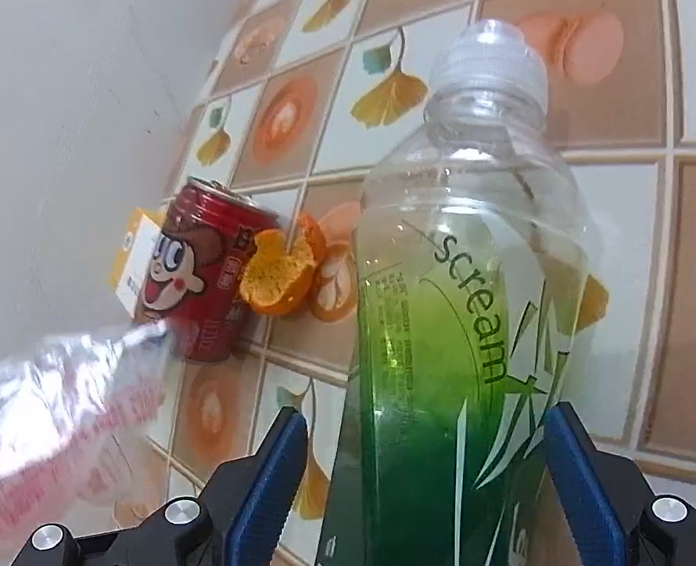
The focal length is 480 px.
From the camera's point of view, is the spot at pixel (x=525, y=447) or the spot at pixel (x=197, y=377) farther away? The spot at pixel (x=197, y=377).
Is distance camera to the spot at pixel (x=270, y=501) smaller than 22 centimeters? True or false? True.
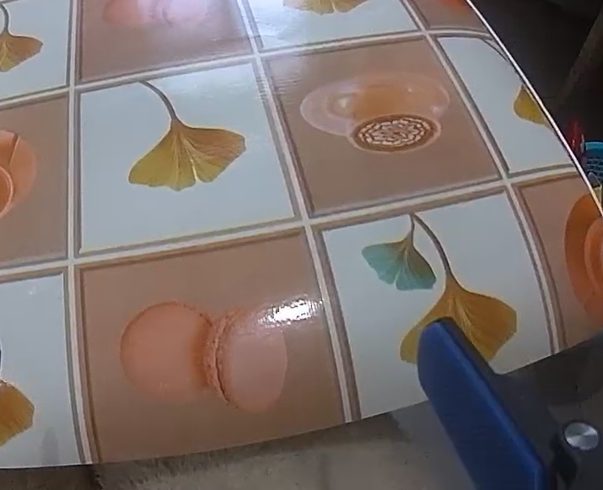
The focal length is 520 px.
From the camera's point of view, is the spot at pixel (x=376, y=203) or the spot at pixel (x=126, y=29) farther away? The spot at pixel (x=126, y=29).
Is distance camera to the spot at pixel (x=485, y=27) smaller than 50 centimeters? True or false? True.
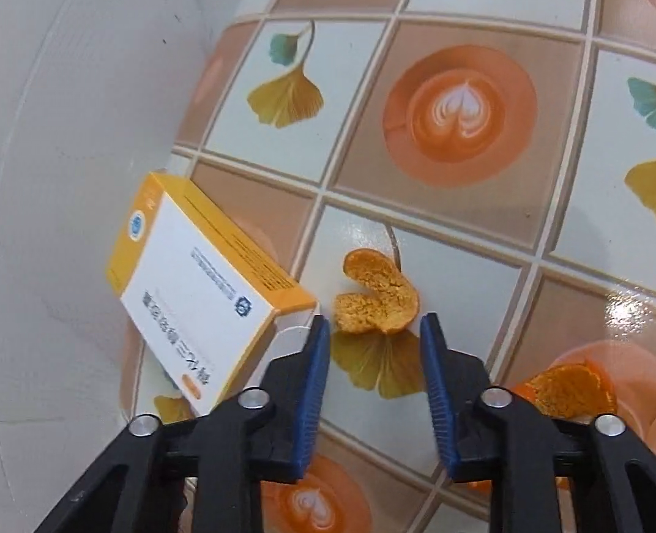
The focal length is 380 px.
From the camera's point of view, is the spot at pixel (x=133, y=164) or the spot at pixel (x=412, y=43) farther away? The spot at pixel (x=133, y=164).
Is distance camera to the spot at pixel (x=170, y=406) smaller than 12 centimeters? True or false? False.
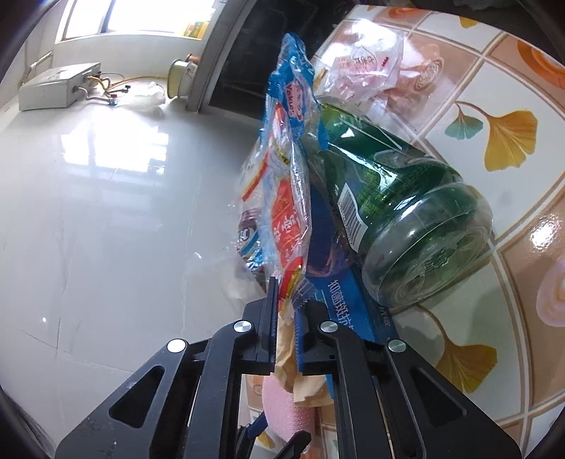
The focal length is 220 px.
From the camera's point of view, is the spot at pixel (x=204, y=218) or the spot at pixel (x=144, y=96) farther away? The spot at pixel (x=144, y=96).
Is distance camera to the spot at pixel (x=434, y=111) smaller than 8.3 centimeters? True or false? False.
